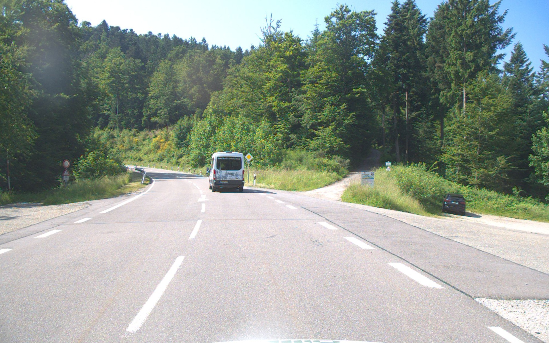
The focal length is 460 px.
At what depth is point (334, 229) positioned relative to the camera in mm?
11841

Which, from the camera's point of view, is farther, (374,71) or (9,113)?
(374,71)

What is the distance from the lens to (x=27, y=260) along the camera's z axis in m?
8.14

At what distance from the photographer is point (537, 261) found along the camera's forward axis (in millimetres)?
8870

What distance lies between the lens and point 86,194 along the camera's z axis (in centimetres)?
2936

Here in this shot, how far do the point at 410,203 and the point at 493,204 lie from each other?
16.8 metres

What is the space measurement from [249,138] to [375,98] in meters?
18.3

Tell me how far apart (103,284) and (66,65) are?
226ft

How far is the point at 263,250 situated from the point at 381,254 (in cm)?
218

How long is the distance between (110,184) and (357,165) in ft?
154

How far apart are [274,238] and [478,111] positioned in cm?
4454

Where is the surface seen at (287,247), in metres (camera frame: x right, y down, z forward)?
(0.16, 1.47, 9.06)

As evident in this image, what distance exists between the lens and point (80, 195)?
29.3 meters

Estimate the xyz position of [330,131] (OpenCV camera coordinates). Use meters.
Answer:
(6.83, -4.74, 61.13)

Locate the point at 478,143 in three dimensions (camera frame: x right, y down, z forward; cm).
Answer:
(2135, -261, 4942)

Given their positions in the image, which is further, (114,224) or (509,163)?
(509,163)

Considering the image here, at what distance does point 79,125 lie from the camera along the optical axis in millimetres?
68881

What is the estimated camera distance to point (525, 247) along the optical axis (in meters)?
10.9

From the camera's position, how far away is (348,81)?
2625 inches

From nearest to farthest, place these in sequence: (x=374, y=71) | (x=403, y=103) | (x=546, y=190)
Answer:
(x=546, y=190), (x=374, y=71), (x=403, y=103)

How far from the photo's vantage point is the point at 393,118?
72.9m

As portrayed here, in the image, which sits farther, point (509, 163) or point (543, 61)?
point (543, 61)

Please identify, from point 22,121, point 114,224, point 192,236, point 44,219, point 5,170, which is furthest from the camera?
point 5,170
